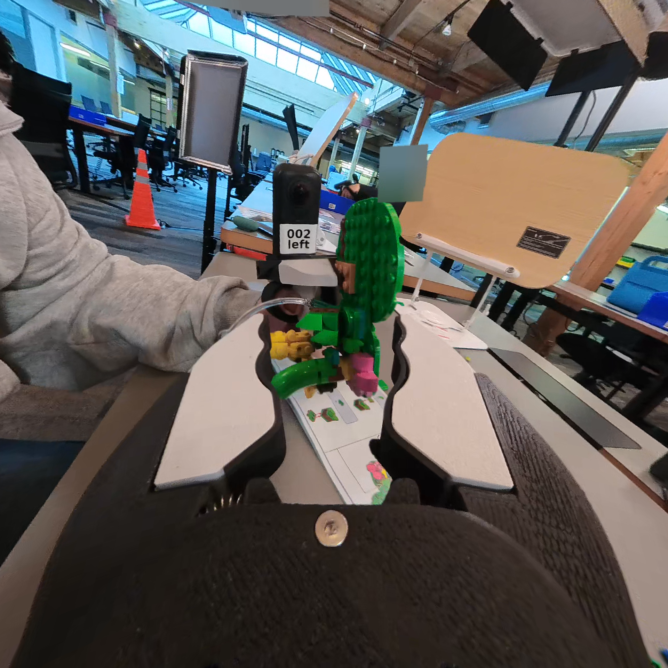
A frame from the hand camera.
Estimate the camera's range to point [68, 379]. Use a full sentence.
Point [68, 379] is at a depth of 294 millimeters.
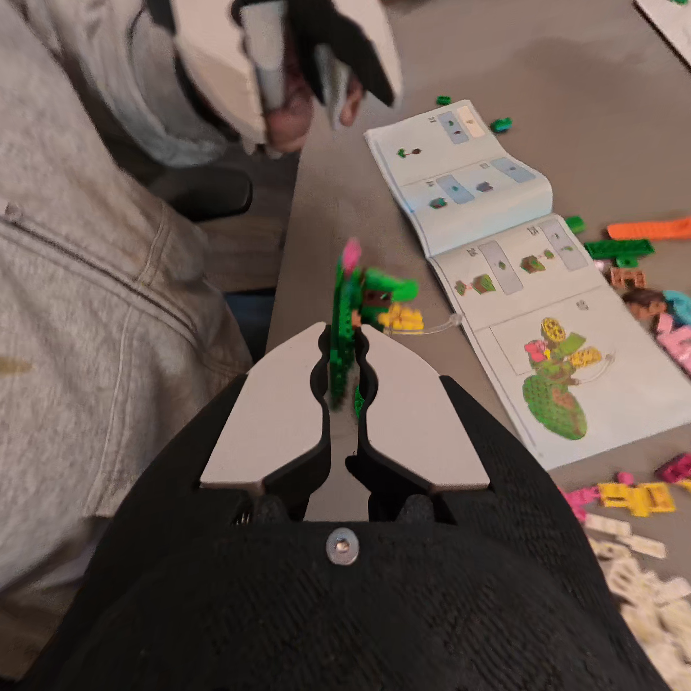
Estimate the camera's range to point [667, 208]. Use a full sentence.
Point [667, 208] is at a depth of 259 millimeters.
